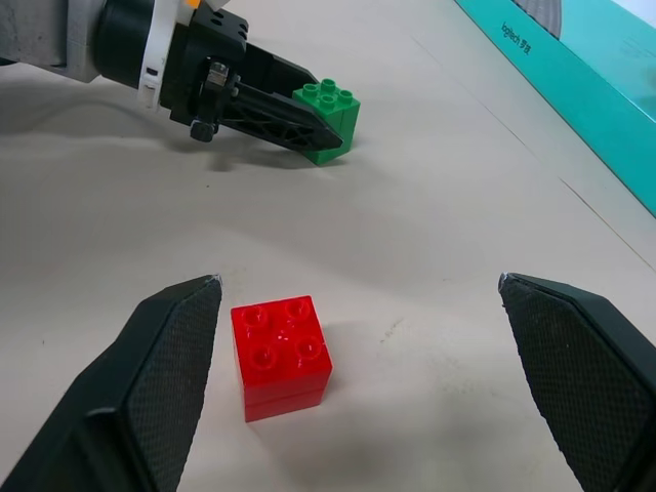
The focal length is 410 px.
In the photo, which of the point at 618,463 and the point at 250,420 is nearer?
the point at 618,463

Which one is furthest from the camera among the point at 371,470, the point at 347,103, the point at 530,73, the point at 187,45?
the point at 530,73

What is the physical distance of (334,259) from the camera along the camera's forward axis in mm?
207

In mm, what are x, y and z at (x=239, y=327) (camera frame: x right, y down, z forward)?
(-28, 28, 138)

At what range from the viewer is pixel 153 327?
69 mm

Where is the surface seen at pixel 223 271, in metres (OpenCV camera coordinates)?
(-0.047, 0.012, 0.193)

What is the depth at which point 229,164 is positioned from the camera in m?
0.243

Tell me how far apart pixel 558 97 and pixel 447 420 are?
313mm

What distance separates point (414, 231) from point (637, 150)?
0.193 meters

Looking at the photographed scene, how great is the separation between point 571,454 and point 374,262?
0.140m

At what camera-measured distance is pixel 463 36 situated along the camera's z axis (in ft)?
1.391

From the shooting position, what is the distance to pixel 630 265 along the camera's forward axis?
9.41 inches

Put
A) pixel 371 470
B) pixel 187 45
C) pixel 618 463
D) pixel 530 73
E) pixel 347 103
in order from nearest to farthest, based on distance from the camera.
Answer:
pixel 618 463, pixel 371 470, pixel 187 45, pixel 347 103, pixel 530 73

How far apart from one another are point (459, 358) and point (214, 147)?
184 millimetres

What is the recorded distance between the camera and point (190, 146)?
0.813 feet

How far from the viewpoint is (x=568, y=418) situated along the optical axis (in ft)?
0.246

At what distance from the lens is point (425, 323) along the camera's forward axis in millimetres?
187

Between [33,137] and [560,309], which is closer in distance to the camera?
[560,309]

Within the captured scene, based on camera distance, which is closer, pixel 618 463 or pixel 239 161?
pixel 618 463

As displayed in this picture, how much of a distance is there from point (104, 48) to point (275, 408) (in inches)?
7.15

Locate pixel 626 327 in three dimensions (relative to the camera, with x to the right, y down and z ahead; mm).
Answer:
(52, 14, 69)

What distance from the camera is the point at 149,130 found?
249 millimetres

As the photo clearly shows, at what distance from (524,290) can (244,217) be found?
154mm
